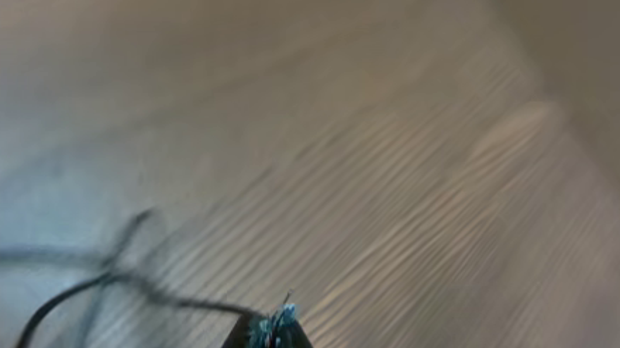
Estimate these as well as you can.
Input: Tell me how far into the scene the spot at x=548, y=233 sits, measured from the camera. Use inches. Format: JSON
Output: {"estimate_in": 24.1}
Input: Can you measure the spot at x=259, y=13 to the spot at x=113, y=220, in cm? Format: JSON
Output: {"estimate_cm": 26.3}
